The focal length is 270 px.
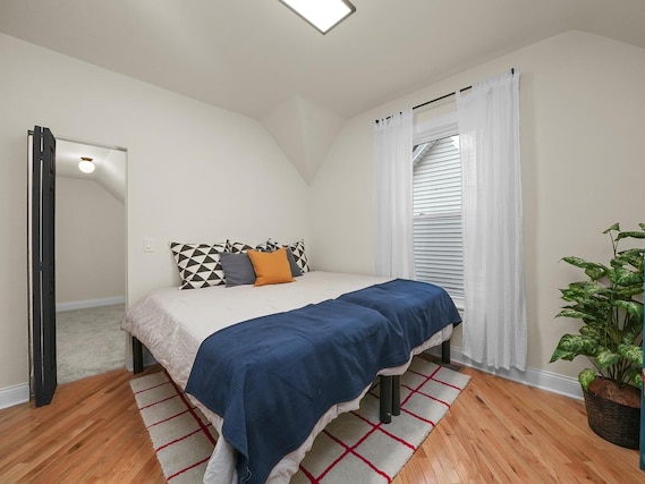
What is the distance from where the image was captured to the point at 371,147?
292 cm

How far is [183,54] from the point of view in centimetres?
210

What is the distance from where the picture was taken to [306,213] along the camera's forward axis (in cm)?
364

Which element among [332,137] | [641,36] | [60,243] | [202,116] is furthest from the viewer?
[60,243]

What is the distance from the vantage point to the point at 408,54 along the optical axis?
2064 millimetres

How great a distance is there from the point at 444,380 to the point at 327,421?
1266mm

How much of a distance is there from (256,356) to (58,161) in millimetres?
3947

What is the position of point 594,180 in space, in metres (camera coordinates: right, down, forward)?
(1.80, -0.40, 1.69)

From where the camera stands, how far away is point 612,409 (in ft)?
4.36

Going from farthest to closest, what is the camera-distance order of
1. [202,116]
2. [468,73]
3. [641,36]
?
[202,116] > [468,73] > [641,36]

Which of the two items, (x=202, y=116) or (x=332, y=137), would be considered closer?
(x=202, y=116)

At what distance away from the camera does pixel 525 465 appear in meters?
1.23

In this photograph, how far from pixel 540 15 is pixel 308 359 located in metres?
2.46

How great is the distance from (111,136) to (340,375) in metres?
2.54

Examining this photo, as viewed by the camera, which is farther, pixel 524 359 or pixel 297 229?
pixel 297 229

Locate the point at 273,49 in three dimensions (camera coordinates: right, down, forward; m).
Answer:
(-0.36, -1.46, 2.04)

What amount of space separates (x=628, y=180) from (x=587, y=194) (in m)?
0.19

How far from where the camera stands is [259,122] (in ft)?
10.4

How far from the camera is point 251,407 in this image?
0.92 metres

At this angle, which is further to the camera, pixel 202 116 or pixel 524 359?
pixel 202 116

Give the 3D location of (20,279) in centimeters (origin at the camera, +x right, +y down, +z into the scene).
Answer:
(-208, 26, 193)

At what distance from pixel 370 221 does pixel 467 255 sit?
3.52 ft

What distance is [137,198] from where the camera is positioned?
92.6 inches
